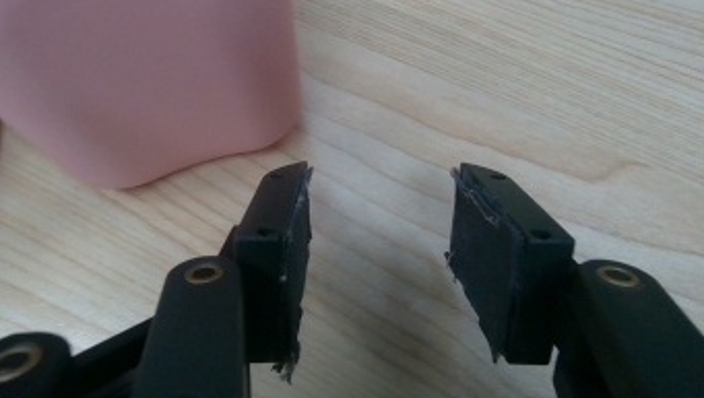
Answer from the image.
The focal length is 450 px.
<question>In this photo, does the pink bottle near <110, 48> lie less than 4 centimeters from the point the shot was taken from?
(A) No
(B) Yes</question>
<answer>A</answer>
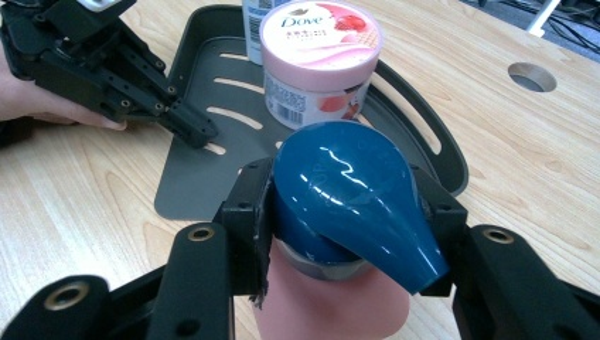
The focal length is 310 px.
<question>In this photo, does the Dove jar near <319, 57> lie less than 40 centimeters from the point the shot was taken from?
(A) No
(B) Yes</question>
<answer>B</answer>
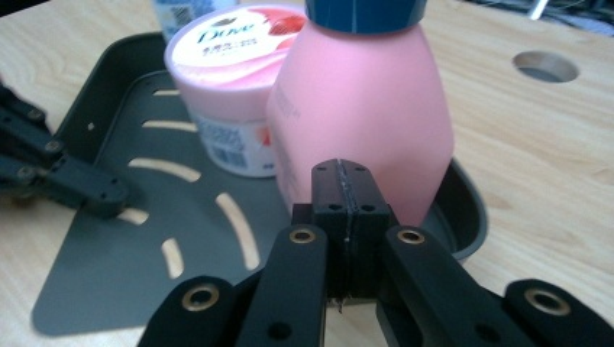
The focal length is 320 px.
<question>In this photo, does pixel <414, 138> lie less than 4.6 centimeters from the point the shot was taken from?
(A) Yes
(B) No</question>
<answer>B</answer>
